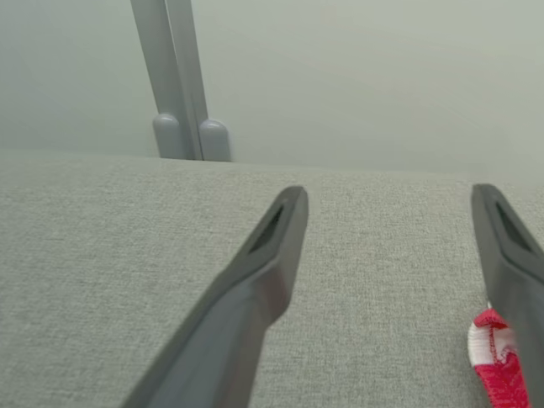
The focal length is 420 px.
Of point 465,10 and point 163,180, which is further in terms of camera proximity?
point 465,10

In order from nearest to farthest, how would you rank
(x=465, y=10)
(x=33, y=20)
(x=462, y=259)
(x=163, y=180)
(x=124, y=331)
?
(x=124, y=331) < (x=462, y=259) < (x=163, y=180) < (x=465, y=10) < (x=33, y=20)

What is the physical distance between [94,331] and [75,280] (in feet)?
0.130

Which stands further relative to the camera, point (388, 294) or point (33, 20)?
point (33, 20)

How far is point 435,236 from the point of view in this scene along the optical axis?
0.913ft

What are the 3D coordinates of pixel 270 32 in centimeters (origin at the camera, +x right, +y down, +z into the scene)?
(-0.3, -22.4, 53.9)

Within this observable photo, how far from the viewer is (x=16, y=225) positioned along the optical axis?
0.302 m

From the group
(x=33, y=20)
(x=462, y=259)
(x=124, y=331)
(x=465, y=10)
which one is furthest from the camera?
(x=33, y=20)

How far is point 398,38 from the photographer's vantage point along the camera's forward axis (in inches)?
20.09

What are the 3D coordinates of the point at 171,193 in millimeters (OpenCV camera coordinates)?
(-71, -8, 327)

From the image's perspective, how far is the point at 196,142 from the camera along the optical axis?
68.0 centimetres

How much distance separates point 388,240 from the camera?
27.8cm

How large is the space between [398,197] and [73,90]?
538 mm

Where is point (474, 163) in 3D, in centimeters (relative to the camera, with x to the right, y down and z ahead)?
(32.6, -6.2, 61.9)

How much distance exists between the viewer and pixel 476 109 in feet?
1.825

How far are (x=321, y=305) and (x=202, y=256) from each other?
8.1cm

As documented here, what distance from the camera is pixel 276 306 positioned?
0.088m

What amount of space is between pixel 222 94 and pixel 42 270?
39.9cm

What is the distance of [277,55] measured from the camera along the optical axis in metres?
0.560

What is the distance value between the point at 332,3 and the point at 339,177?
0.923ft

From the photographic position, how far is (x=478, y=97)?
54.3 centimetres

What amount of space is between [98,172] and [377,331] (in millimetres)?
244

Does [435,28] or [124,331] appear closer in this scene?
[124,331]
